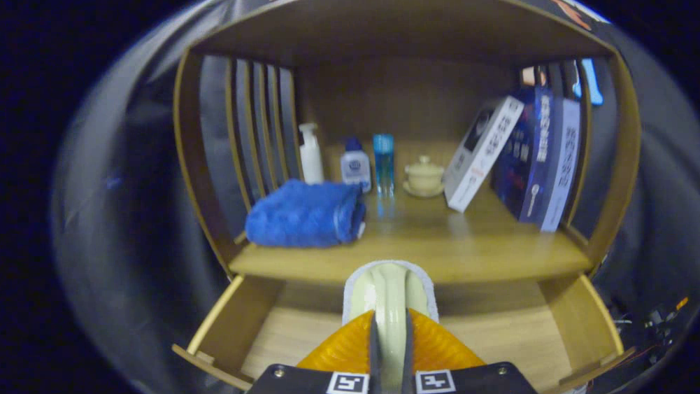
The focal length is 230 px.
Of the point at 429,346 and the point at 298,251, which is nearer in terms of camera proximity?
the point at 429,346

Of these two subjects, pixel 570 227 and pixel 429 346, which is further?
pixel 570 227

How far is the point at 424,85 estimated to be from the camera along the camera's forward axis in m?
0.442

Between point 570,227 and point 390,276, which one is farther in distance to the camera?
point 570,227

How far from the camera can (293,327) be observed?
297 mm

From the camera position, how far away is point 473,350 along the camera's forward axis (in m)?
0.205

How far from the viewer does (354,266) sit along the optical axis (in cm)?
26.8

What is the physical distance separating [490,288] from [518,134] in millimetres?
321

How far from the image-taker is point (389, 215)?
15.43 inches

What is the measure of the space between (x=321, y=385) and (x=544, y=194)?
39.5cm

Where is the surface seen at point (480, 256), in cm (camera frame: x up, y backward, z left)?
(-8.5, -24.8, -16.6)

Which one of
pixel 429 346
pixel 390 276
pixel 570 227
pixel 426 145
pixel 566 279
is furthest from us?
pixel 426 145

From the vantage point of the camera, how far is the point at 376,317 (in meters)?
0.120

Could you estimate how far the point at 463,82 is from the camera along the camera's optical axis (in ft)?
1.365

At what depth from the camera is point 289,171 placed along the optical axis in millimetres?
492

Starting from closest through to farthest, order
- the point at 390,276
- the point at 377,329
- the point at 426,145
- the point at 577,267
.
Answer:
the point at 377,329, the point at 390,276, the point at 577,267, the point at 426,145

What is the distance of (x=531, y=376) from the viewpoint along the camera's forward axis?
0.123 m

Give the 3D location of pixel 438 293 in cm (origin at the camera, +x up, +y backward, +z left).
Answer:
(-18.5, -33.1, -14.6)

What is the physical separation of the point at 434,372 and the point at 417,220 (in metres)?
0.317

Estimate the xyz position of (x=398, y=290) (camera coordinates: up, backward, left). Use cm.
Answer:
(-6.8, -13.3, -2.9)

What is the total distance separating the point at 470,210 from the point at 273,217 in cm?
33.0

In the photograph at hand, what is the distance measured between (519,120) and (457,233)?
9.98 inches

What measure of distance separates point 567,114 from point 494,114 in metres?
0.133
